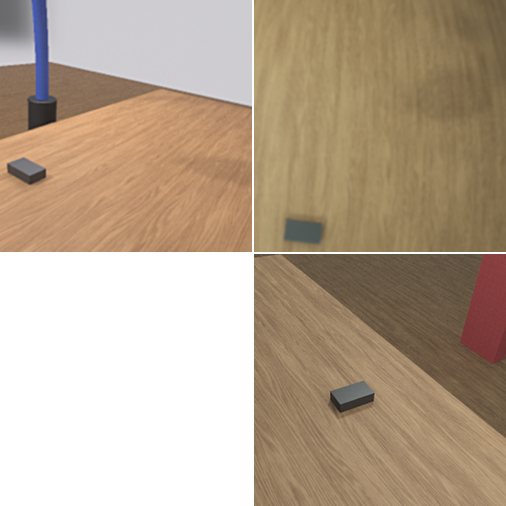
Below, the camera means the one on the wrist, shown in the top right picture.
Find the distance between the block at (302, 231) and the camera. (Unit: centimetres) 38.3 centimetres.
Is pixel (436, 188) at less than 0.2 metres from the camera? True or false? False.
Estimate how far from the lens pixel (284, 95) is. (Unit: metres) 0.452 metres.
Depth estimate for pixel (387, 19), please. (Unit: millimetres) 580 millimetres.
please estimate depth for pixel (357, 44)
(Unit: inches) 21.0 inches.
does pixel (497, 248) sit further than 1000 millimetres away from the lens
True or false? False.
